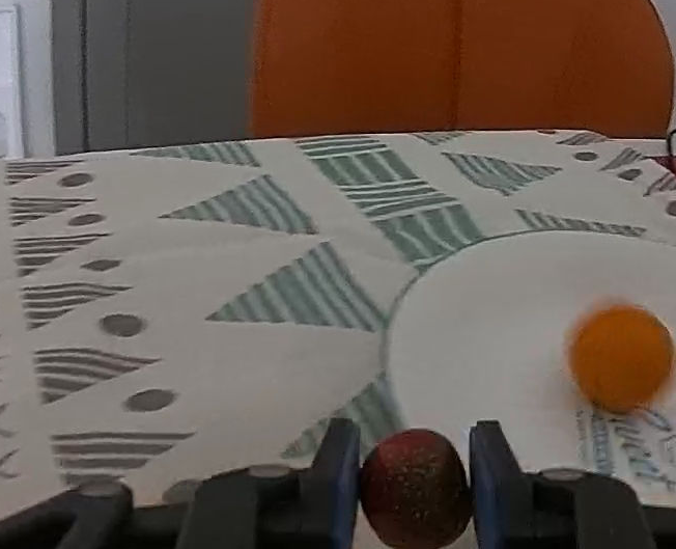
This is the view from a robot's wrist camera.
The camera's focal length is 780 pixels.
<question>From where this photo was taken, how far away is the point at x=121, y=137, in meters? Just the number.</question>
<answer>1.658</answer>
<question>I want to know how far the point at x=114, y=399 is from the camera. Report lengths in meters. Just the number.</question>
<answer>0.275</answer>
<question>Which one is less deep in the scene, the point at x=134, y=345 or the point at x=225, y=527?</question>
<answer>point at x=225, y=527</answer>
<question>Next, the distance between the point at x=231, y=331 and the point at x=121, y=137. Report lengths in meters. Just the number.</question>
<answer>1.450</answer>
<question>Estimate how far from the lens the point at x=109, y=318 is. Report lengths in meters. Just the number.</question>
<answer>0.314</answer>
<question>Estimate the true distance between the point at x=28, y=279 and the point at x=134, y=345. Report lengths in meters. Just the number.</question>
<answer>0.071</answer>
